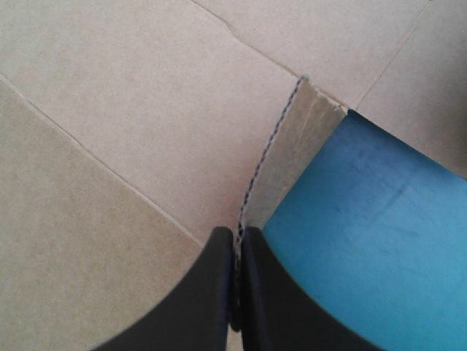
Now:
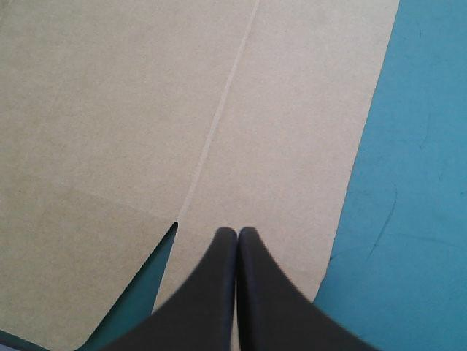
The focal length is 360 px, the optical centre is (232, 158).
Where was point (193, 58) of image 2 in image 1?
hidden
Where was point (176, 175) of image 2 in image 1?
out of view
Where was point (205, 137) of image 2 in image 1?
out of view
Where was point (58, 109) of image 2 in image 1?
[69, 329]
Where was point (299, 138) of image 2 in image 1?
out of view
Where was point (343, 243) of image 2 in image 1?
out of view
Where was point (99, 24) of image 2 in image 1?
[115, 246]
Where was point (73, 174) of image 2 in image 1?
out of view
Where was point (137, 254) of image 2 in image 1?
out of view
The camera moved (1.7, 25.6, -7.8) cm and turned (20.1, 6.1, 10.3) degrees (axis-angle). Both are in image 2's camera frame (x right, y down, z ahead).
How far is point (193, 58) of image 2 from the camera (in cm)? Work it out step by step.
In image 1: hidden, so can't triangulate
Estimated depth ≈ 26.5 cm
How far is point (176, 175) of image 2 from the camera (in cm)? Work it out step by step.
In image 1: out of view, so can't triangulate
Estimated depth ≈ 24.6 cm
